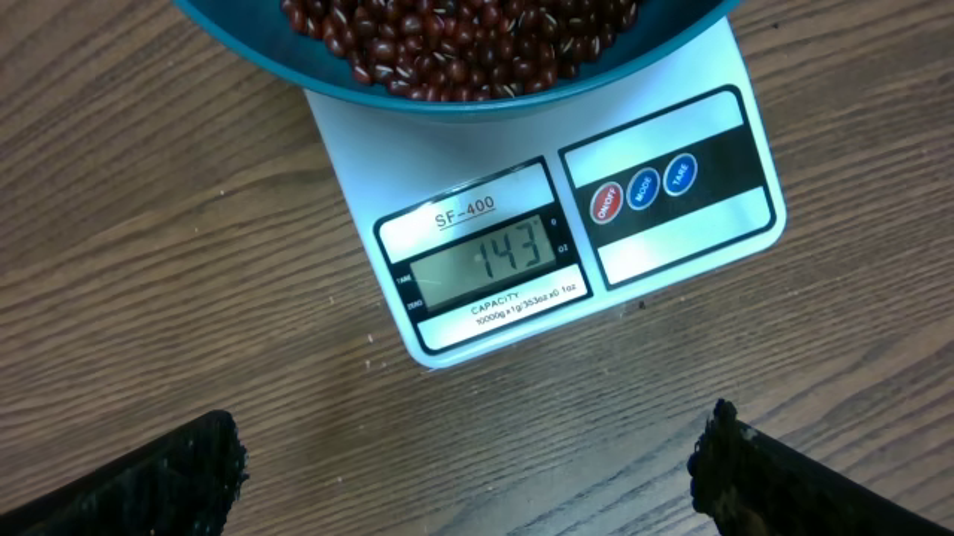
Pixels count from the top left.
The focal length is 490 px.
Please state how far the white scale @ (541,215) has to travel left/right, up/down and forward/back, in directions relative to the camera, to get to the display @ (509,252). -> Left by 0.5 in; down by 0.5 in; forward by 0.1 in
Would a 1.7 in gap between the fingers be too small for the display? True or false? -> False
